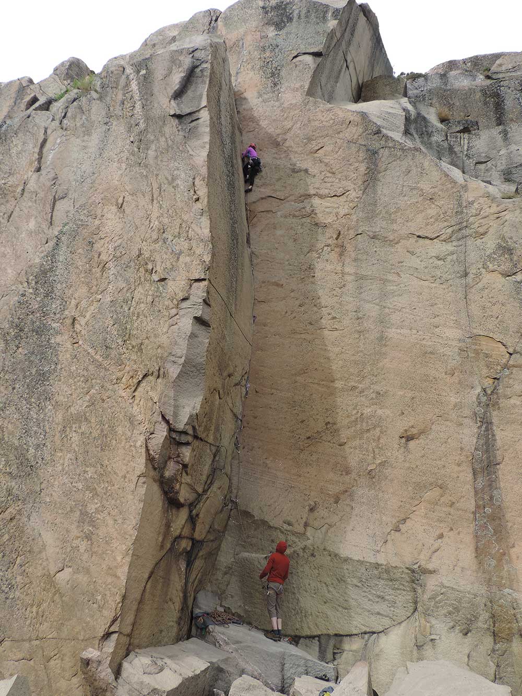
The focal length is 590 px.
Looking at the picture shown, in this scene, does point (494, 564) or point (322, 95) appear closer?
point (494, 564)

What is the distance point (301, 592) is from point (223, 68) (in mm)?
7175

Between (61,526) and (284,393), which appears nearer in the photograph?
(61,526)

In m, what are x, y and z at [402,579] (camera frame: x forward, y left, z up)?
(7.14, -1.70, -2.79)

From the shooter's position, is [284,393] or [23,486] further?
[284,393]

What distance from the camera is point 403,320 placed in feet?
26.3

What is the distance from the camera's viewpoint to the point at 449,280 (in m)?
8.06

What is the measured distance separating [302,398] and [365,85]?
6.98 meters

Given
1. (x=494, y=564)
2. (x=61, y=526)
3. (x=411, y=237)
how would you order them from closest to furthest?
(x=61, y=526) → (x=494, y=564) → (x=411, y=237)

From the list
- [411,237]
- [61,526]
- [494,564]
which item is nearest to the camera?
[61,526]

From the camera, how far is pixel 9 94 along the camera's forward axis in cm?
885

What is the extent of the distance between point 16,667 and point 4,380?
2.81 metres

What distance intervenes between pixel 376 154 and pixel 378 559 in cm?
560

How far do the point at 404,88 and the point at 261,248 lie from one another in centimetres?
497

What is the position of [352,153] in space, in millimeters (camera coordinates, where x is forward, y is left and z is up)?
(8789, -1357, 2884)

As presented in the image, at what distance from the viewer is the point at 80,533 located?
19.3 feet

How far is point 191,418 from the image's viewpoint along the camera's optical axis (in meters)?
6.34

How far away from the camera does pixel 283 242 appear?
28.7 feet

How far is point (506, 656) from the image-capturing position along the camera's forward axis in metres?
6.69

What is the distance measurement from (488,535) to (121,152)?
6.46 meters

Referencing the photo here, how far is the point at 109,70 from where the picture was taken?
7.92m

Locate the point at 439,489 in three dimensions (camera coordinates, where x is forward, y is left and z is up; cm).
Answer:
(737, -222, -176)

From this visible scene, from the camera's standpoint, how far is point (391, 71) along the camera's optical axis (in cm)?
1338
